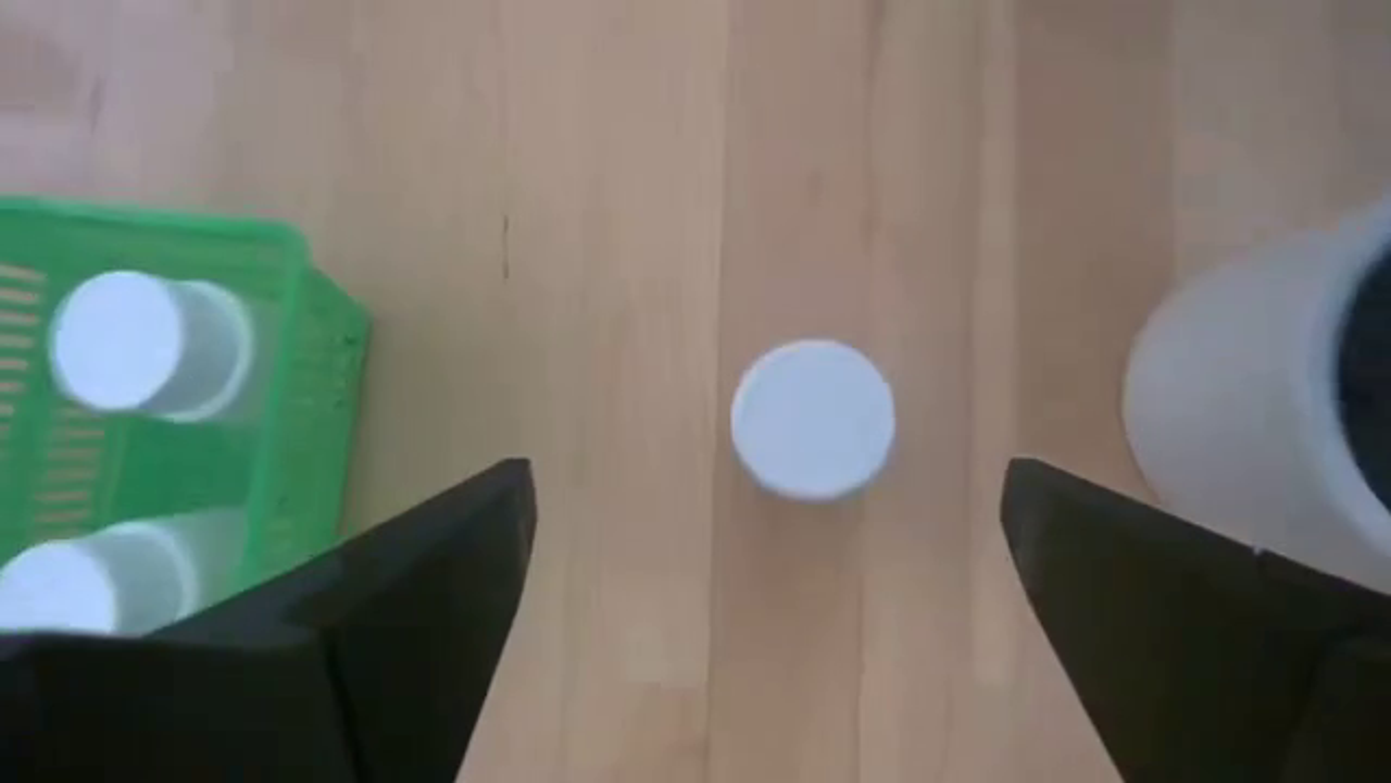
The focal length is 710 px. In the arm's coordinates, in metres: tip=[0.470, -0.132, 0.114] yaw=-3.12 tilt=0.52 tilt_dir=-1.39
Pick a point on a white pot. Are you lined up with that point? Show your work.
White pot: pixel (1283, 381)
Going straight down, the gripper lands at: (762, 504)
Offset right in the image ≈ 0.113 m
Offset up in the image ≈ 0.027 m
Image right, in the arm's axes = (cos(yaw), sin(yaw)) = (cos(-3.12), sin(-3.12)) = (-1.000, -0.022)
Image up, in the arm's axes = (-sin(yaw), cos(yaw)) = (0.022, -1.000)
Move = offset right · image right + offset up · image up = 0.113 · (-1.000, -0.022) + 0.027 · (0.022, -1.000) = (-0.112, -0.029) m
Target = tip + move = (0.470, -0.132) + (-0.112, -0.029) = (0.358, -0.161) m
Distance to move = √((-0.112)² + (-0.029)²) = 0.116 m
Lined up (within 0.02 m)? 0.116 ≥ 0.02, so no
